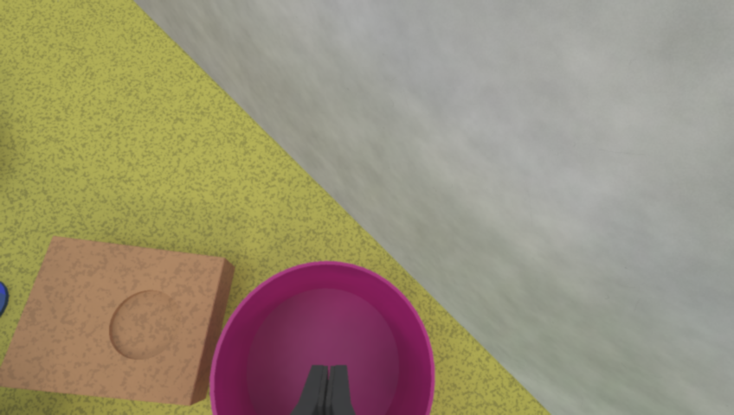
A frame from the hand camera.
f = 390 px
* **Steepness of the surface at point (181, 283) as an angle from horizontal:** 0 deg
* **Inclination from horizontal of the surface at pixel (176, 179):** 0 deg
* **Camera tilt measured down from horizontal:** 69 deg
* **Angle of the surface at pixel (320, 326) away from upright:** 90 deg
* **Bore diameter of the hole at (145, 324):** 1.3 in
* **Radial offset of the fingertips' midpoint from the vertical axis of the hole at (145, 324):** 3.6 in
